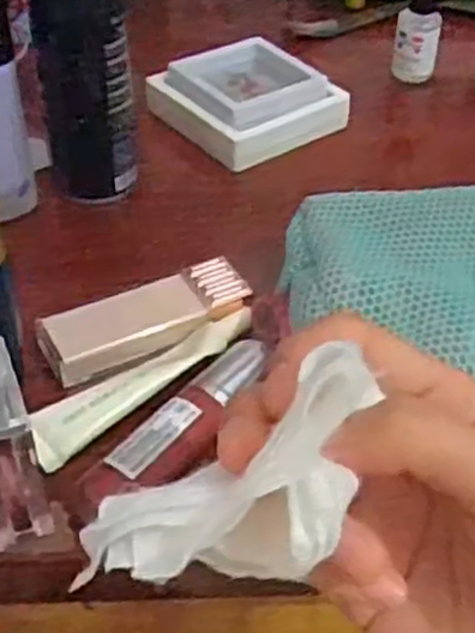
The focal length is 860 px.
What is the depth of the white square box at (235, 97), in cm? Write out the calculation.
Opposite edges: (145, 80), (349, 115)
Actual size ≈ 12.2 cm
Size in the image = √((349 − 145)² + (115 − 80)²) = 207 px
Depth = focal length × actual size / size in the image = 860 × 12.2 / 207 = 50.7 cm
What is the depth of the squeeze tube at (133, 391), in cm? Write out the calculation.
Opposite edges: (33, 439), (248, 327)
Actual size ≈ 9.9 cm
Size in the image = √((248 − 33)² + (439 − 327)²) = 242 px
Depth = focal length × actual size / size in the image = 860 × 9.9 / 242 = 35.2 cm
